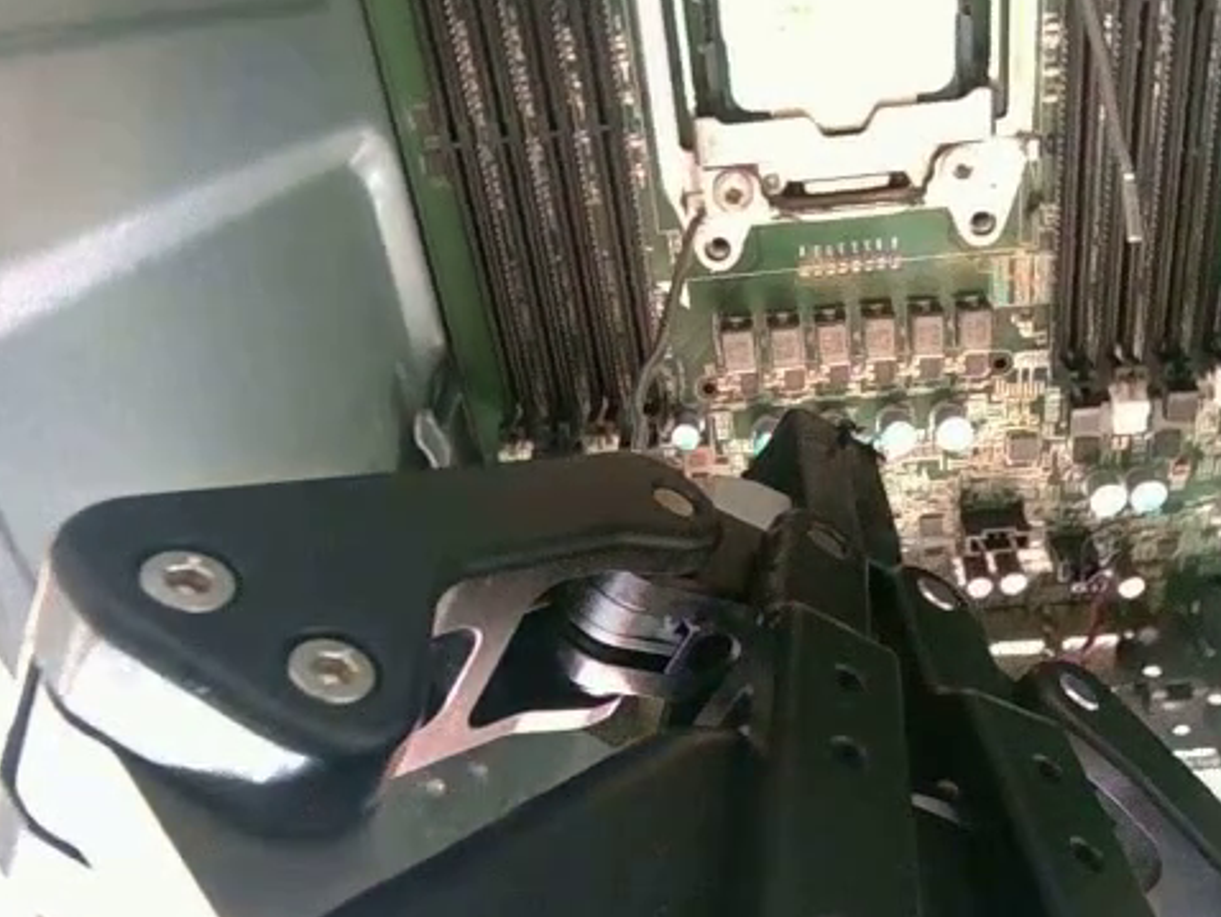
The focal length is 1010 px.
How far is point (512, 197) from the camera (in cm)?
21.1
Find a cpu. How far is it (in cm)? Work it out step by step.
Pixel: (831, 16)
Edge pixels: (719, 24), (956, 24)
Apparent size = 956 - 719 = 237 px
True size ≈ 4.5 cm
Distance from the camera = focal length × true size / apparent size = 1010 × 4.5 / 237 = 19.2 cm
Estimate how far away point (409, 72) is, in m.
0.20
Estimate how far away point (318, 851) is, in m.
0.07
